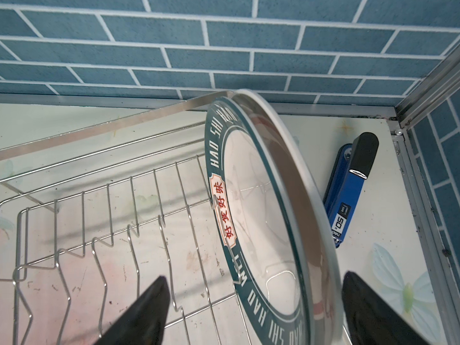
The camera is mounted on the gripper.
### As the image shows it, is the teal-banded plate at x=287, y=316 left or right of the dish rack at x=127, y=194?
right

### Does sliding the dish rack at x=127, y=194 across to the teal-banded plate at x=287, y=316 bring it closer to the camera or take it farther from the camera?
closer

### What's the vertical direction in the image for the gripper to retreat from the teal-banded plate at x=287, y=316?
up

